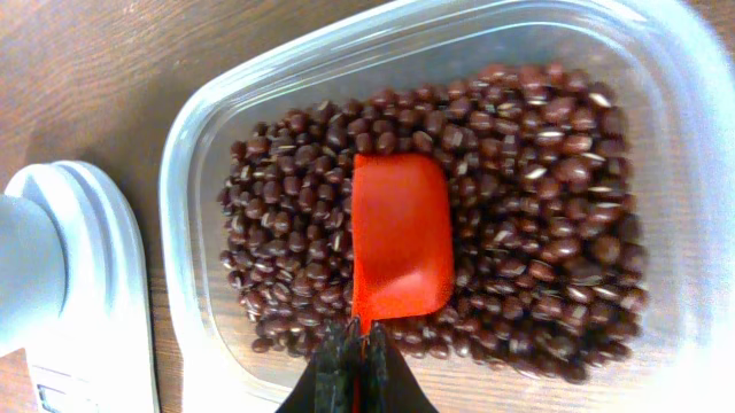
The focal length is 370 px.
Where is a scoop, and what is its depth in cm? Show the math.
Position in the image: (402, 228)
Opposite edges: (401, 155), (403, 316)
Span in pixels = √((403 − 401)² + (316 − 155)²) = 161 px
Real span ≈ 4.8 cm
Distance = focal length × real span ÷ span in pixels = 370 × 4.8 ÷ 161 = 11.0 cm
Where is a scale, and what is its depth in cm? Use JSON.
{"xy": [87, 344], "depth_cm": 25.7}
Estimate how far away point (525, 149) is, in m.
0.108
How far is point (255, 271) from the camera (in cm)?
14.2
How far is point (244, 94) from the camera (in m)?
0.123
